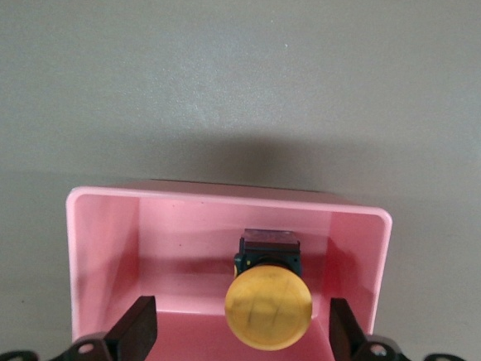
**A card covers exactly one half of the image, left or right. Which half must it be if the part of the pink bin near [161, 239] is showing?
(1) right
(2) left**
1

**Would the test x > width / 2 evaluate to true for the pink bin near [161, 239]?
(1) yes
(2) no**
2

